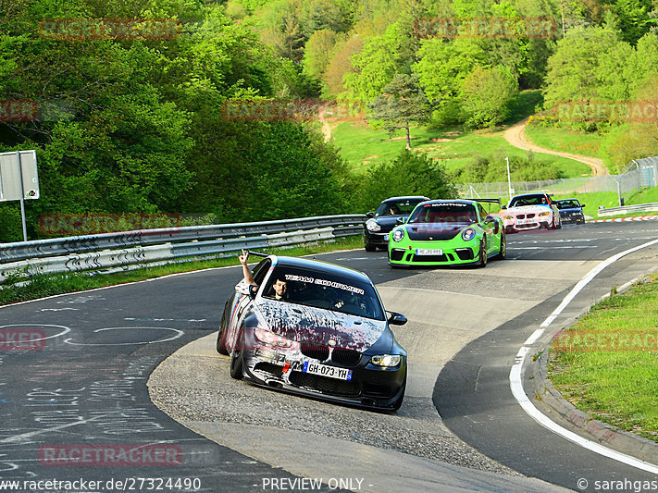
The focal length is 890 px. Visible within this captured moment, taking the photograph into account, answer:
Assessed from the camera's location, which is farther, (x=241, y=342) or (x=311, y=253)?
(x=311, y=253)

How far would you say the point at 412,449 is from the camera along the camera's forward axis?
7.67 m

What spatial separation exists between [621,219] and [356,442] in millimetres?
43701

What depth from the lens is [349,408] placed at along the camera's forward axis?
29.9 ft

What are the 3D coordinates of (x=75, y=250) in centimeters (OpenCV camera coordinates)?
(-567, 8, 1992)

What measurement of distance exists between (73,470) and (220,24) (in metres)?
62.1

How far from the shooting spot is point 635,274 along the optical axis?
20033mm

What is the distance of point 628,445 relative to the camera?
25.2 ft

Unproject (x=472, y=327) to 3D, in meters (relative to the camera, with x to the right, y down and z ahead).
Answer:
(2.47, 1.40, 15.45)

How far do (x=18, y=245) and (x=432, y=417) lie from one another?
11.2m

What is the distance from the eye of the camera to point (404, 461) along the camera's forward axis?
7.06 metres

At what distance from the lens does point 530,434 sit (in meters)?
8.54

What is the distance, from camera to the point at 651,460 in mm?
7279

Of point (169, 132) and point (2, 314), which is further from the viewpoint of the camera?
point (169, 132)

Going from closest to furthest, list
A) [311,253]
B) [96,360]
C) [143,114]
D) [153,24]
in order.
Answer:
[96,360] < [311,253] < [143,114] < [153,24]

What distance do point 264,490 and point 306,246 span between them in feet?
81.3

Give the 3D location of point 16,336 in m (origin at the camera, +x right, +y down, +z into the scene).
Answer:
(-4.40, 1.26, 12.50)

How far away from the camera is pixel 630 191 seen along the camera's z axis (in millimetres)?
75031

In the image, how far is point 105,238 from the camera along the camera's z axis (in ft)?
69.3

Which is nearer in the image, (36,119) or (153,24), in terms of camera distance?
(36,119)

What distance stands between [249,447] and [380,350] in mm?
2684

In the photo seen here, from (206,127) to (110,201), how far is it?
53.6ft

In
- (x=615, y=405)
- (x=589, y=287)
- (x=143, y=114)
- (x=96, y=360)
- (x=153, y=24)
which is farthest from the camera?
(x=153, y=24)
